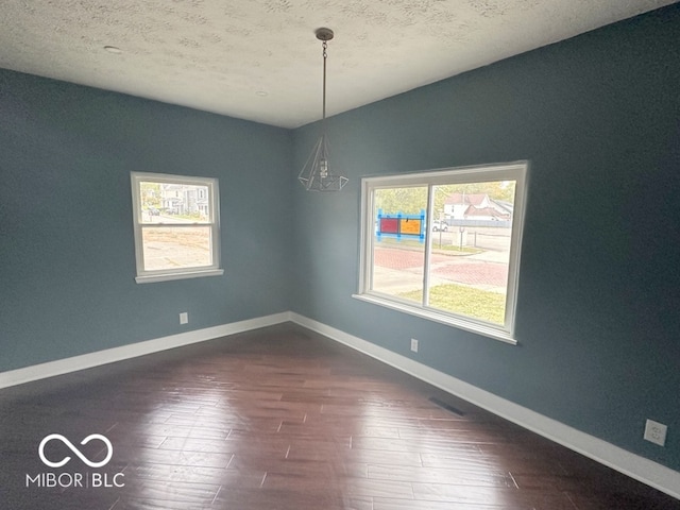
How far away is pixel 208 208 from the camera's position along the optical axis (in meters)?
3.98

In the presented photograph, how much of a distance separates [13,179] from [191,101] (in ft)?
5.63

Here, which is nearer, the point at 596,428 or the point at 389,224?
the point at 596,428

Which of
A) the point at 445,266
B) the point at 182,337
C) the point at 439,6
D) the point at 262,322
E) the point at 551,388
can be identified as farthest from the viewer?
the point at 262,322

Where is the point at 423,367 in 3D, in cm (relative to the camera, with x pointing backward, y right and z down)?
(-310, 80, 108)

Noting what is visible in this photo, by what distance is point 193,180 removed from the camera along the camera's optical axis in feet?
12.4

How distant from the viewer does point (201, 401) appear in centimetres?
270

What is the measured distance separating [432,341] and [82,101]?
13.1 ft

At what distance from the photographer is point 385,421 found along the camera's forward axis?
247 cm

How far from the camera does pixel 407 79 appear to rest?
2.78 metres

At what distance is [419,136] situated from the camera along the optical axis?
9.79ft

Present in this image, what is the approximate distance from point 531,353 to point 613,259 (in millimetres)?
842

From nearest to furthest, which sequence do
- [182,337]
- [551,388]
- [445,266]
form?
[551,388] → [445,266] → [182,337]

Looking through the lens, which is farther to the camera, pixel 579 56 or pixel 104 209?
pixel 104 209

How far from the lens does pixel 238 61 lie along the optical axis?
8.14 feet

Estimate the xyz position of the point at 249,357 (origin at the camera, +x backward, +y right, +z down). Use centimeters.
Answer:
(-356, -100, 113)

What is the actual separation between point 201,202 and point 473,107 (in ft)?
10.2

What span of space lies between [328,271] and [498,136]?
2433 millimetres

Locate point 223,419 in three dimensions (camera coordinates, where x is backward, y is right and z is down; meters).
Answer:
(-2.46, -0.89, 1.26)

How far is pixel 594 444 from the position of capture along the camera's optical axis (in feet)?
6.91

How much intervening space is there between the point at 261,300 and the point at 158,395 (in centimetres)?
190

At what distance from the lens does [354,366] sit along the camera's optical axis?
3389mm

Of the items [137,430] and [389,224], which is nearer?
[137,430]
